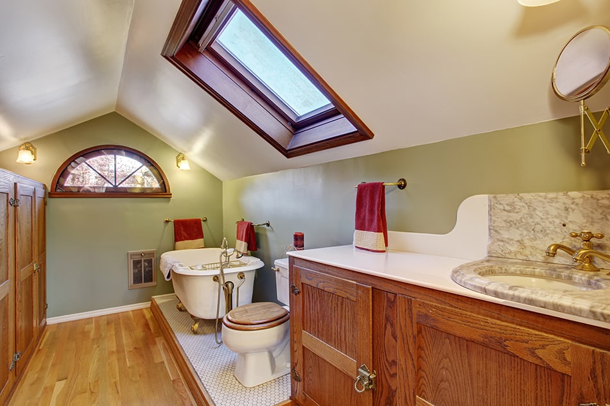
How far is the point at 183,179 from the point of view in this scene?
394 cm

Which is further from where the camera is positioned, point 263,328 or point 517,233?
point 263,328

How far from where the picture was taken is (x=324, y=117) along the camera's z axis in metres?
2.08

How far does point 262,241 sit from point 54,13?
7.52 feet

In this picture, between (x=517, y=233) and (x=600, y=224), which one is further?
(x=517, y=233)

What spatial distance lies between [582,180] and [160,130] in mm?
3704

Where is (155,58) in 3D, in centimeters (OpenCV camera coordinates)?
(-109, -105, 211)

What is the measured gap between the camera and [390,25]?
114 centimetres

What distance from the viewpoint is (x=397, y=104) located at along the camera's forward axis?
1.46m

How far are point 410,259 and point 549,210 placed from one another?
22.4 inches

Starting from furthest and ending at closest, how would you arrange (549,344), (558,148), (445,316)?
(558,148)
(445,316)
(549,344)

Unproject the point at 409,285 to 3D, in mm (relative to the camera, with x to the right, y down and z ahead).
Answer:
(360, 283, 1001)

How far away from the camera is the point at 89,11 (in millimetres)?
1560

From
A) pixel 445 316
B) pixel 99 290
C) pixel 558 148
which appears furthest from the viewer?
pixel 99 290

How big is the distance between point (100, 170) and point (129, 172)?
0.97 ft

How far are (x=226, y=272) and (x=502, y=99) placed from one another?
2318mm

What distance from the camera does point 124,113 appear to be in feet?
11.4

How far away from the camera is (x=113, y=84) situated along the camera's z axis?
267 cm

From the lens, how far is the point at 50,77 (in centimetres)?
196

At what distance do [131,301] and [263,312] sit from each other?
2.50m

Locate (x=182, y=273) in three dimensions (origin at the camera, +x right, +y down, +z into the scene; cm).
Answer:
(-110, 63, 260)

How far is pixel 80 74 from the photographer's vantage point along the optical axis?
2148 millimetres
